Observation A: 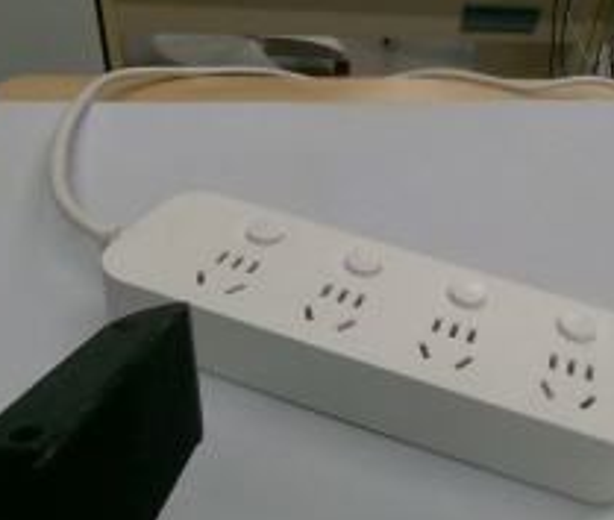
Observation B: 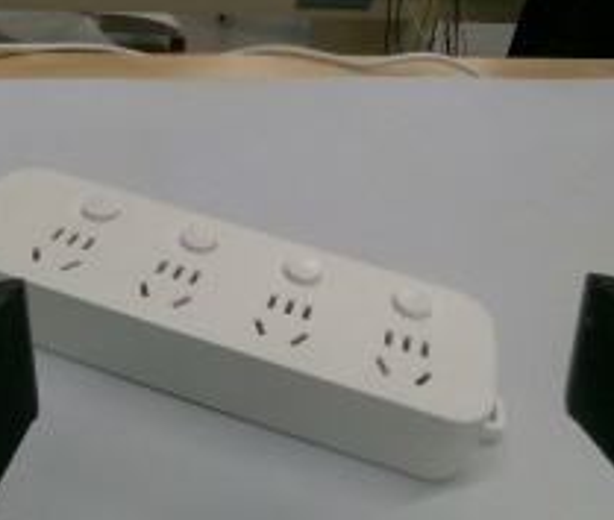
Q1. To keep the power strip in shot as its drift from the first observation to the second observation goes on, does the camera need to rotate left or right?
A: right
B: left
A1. B

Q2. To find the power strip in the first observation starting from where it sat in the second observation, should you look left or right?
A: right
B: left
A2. A

